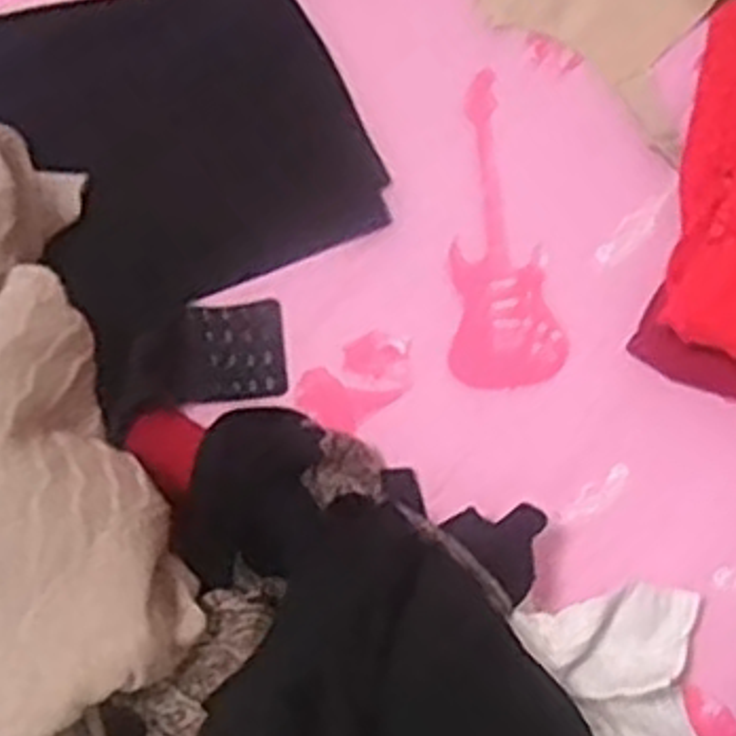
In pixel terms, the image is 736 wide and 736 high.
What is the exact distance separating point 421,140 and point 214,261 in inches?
6.47

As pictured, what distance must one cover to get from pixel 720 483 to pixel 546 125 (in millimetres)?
274

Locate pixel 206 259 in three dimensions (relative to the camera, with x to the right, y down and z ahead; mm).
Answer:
(-108, -73, 848)

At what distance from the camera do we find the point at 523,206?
814mm

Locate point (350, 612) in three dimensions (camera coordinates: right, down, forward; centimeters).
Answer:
(-0.9, 13.2, 64.3)

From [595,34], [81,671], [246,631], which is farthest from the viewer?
[595,34]

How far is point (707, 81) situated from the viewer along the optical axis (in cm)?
80.3

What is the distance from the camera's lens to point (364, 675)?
2.014 feet

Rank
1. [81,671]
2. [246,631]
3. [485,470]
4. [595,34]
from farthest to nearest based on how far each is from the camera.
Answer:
[595,34] > [485,470] > [246,631] > [81,671]

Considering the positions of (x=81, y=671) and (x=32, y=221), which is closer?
(x=81, y=671)

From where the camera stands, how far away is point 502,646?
0.593 metres

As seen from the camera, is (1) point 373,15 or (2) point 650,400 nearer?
(2) point 650,400

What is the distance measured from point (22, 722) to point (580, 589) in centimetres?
33.1

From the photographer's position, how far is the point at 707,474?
75.0 centimetres

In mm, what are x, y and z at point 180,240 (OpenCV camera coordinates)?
(-125, -86, 851)

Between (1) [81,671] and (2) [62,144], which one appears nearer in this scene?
(1) [81,671]

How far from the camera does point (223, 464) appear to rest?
0.734 meters

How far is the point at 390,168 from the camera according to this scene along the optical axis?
0.832 metres

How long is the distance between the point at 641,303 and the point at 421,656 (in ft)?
0.990

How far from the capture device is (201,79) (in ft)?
2.864

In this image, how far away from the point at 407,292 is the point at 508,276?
0.226 ft

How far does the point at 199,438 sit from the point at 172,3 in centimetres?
31.1

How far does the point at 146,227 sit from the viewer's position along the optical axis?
2.793 feet
